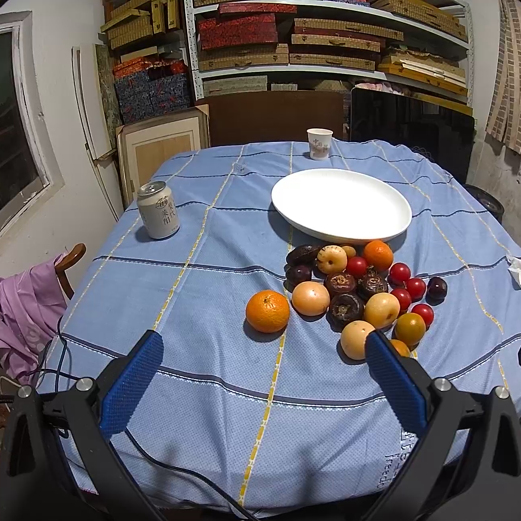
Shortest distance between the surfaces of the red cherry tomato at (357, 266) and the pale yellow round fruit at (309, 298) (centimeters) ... 5 centimeters
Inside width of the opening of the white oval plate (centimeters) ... 25 centimeters
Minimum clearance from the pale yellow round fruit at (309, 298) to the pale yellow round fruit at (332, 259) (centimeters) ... 4 centimeters
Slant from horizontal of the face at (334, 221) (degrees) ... 2 deg
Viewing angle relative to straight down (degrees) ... 48 deg
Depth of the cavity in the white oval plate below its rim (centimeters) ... 3 centimeters
